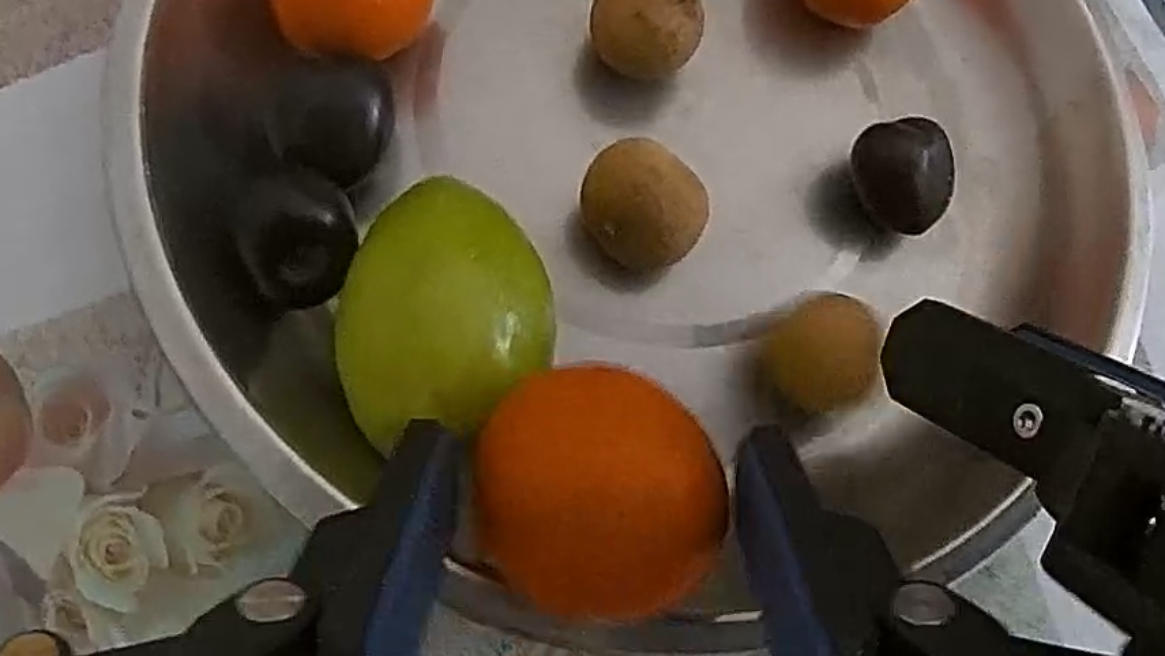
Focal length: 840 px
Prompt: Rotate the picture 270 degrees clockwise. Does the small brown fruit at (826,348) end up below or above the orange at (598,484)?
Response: Above

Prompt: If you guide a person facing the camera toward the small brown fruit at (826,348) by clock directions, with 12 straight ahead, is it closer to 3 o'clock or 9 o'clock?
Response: 9 o'clock

